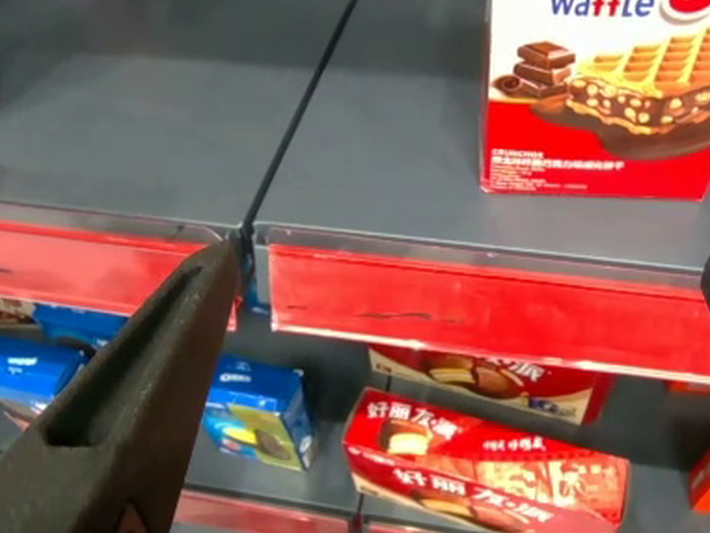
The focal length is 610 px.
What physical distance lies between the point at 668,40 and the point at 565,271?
3.66 inches

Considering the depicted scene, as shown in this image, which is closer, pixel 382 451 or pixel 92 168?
pixel 92 168

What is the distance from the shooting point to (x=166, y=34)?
0.39 meters

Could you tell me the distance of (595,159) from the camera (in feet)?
0.80

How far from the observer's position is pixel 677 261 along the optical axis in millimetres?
232

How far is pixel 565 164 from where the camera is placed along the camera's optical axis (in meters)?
0.25

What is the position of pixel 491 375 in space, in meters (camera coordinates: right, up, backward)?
(0.136, -0.108, -0.590)

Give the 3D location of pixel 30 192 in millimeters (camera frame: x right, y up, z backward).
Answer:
(-153, 35, -311)

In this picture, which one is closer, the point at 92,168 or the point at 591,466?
the point at 92,168

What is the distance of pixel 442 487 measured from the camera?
0.51 metres

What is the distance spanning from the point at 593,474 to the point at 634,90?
348mm

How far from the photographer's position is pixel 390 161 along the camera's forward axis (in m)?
0.29

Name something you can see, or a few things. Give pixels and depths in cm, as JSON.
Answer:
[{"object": "waffle box", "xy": [630, 60], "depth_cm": 20.9}]

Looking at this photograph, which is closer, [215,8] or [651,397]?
[215,8]

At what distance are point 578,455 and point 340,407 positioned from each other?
0.26m

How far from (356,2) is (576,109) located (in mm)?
212

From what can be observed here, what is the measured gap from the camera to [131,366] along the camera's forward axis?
9.1cm

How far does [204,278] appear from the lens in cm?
10.7
